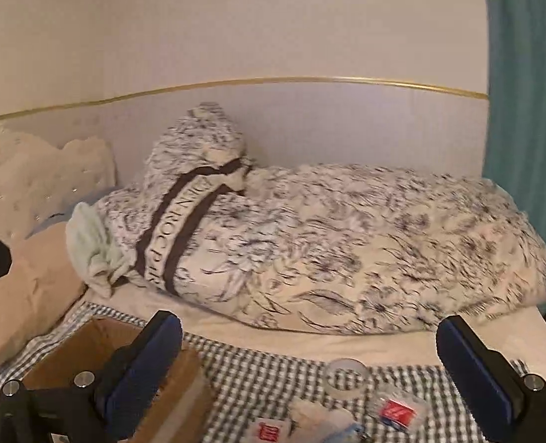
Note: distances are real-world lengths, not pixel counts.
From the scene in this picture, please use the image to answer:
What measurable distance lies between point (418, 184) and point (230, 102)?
930 mm

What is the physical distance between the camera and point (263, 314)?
62.9 cm

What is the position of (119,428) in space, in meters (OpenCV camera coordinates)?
(-0.042, 0.053, 0.060)

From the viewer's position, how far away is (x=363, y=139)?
120.2 cm

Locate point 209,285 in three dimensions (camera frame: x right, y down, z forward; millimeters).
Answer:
(-140, 137, 644)

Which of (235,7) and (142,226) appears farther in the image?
(235,7)

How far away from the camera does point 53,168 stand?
1.279m

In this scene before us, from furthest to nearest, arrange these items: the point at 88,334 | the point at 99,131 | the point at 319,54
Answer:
the point at 99,131 → the point at 319,54 → the point at 88,334

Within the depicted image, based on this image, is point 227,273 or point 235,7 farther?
point 235,7

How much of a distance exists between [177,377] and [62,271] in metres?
0.601

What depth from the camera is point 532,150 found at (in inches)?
38.05

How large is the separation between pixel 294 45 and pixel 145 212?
93.8cm

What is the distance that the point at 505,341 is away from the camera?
0.498 metres

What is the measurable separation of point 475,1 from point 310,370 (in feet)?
4.768

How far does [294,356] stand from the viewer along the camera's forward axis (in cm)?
57.6

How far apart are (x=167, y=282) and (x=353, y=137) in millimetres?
929

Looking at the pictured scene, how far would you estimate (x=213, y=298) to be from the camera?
2.130ft

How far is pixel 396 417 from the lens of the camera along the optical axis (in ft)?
1.193

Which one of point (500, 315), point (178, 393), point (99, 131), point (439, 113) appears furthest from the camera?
point (99, 131)

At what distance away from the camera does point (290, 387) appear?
0.493m

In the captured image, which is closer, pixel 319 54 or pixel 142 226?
pixel 142 226

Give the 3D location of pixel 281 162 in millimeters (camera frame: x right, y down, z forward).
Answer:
(36, -263, 1355)

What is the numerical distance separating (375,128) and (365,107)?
9.7 centimetres
